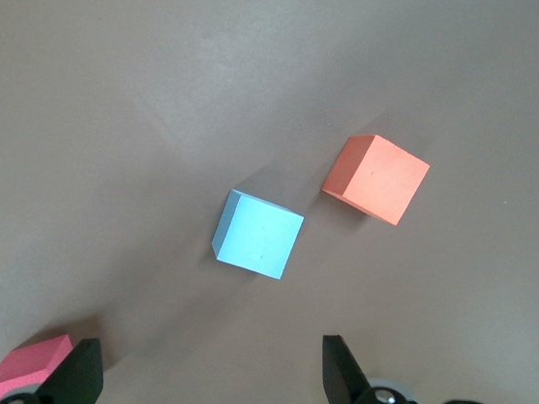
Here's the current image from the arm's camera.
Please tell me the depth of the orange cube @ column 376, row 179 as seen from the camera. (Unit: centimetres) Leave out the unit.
33.1

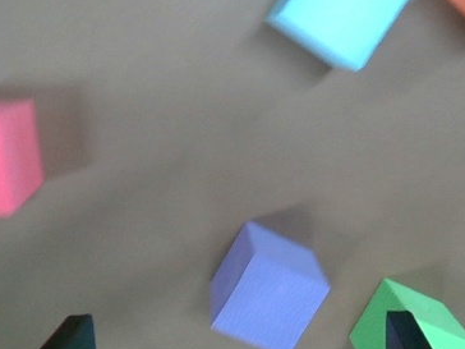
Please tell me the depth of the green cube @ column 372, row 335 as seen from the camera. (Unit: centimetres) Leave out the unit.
38.8

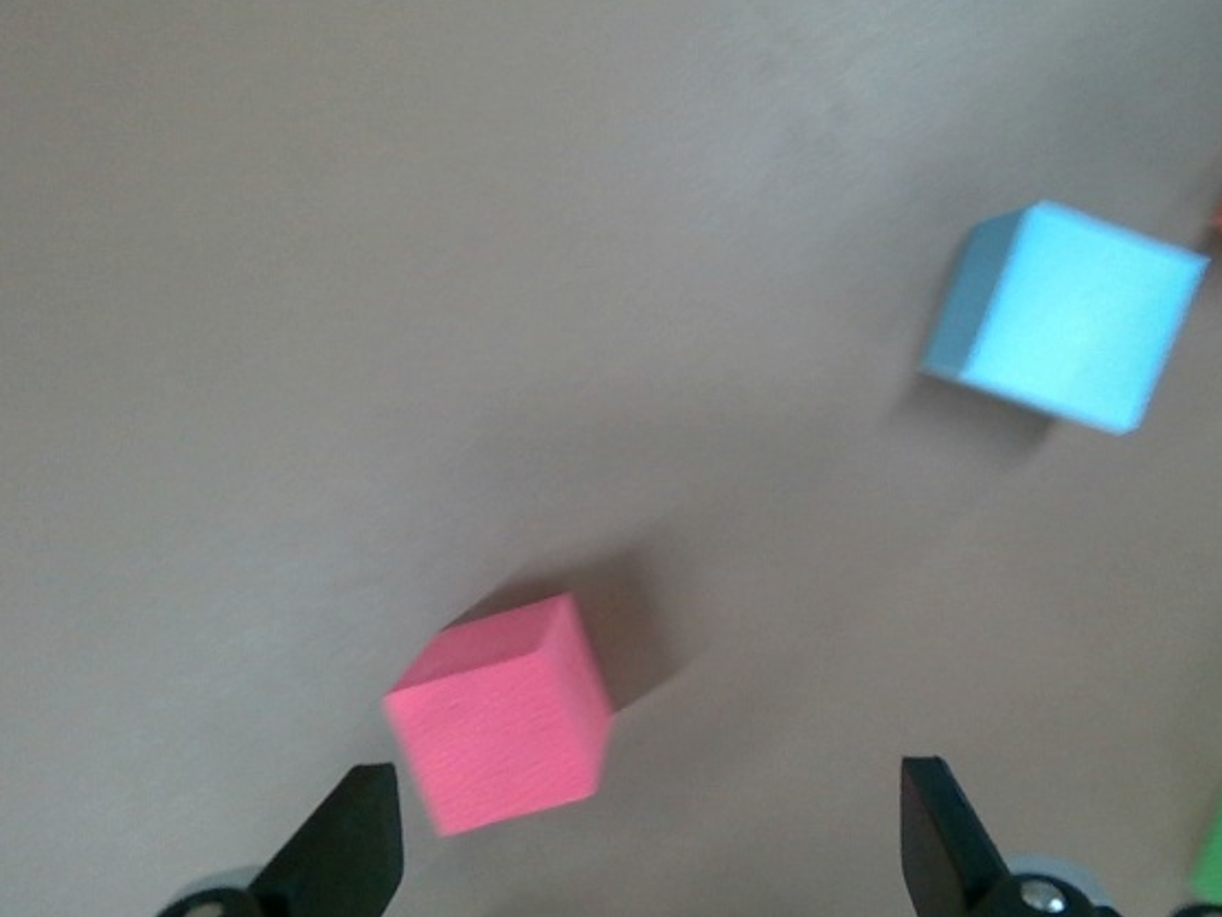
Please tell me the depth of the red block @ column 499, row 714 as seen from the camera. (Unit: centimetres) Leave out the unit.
30.3

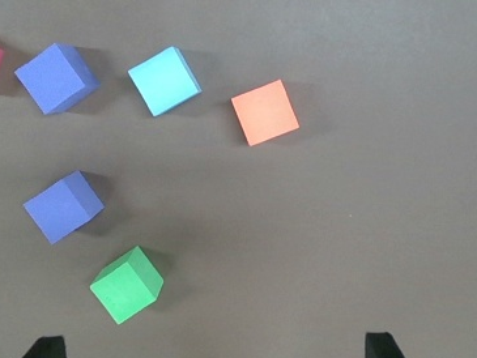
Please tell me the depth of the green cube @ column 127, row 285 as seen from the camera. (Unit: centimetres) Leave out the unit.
62.2

